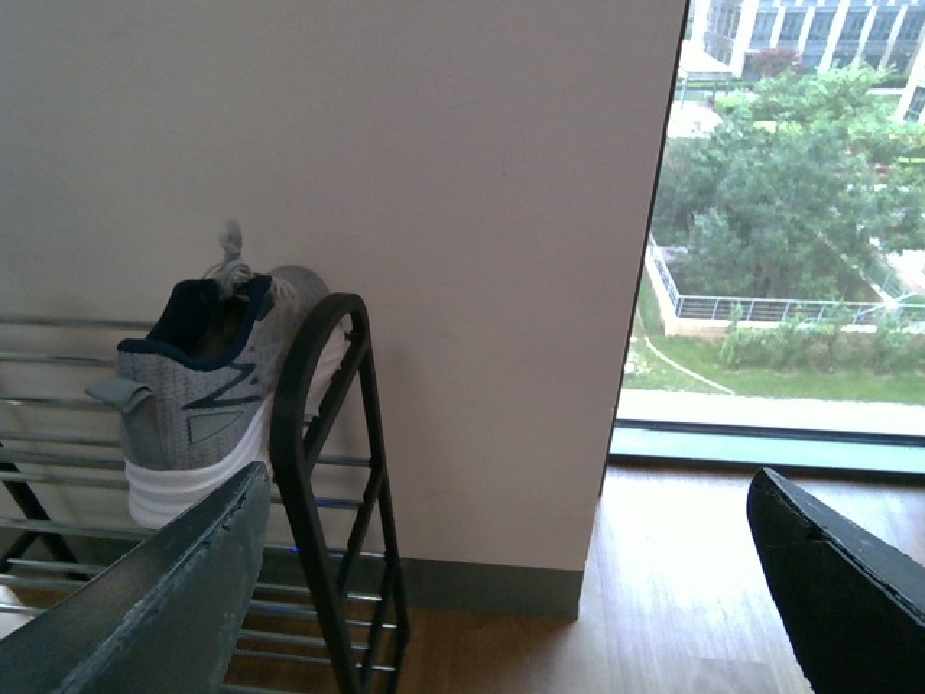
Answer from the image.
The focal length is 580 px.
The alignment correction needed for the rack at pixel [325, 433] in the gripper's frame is 102 mm to the left and 174 mm down.
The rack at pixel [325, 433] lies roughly 312 mm from the fingertips.
